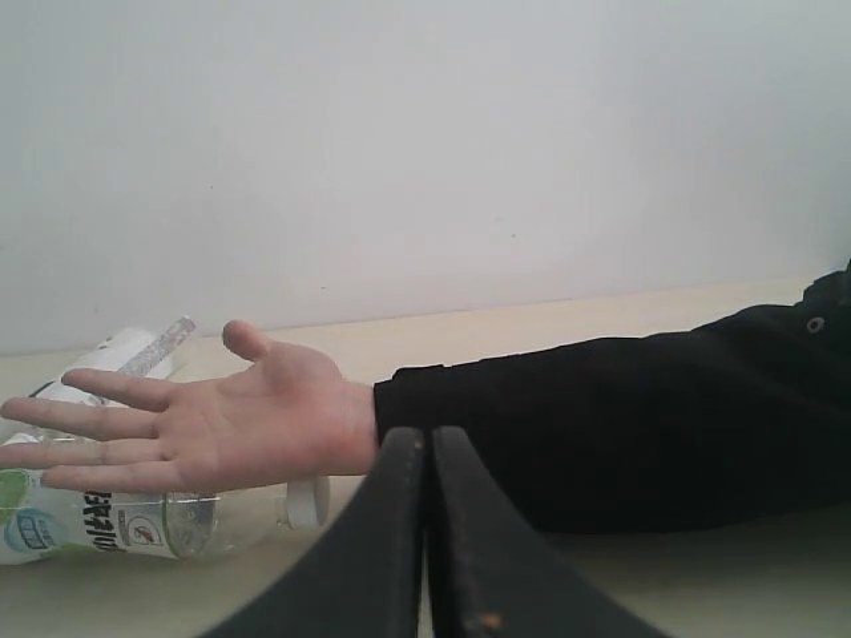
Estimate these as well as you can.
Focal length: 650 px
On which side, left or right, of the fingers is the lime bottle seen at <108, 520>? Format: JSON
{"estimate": "left"}
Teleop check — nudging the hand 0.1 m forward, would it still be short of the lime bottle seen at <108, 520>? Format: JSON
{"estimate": true}
